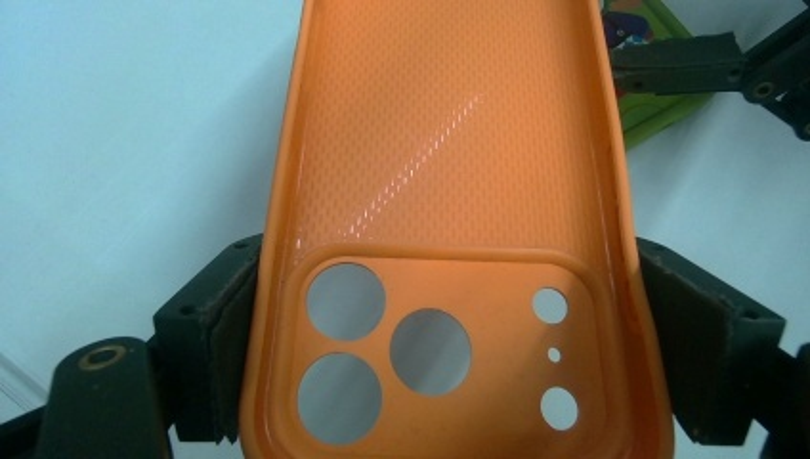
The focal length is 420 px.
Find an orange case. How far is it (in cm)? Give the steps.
Pixel: (451, 182)
Edges: (266, 229), (633, 229)
Size in pixels = 633 - 266 = 367 px
Physical size ~ 6.9 cm
Depth = focal length * physical size / size in pixels = 420 * 6.9 / 367 = 7.9 cm
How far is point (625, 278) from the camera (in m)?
0.08
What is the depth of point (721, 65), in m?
0.14
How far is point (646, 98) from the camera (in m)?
0.18
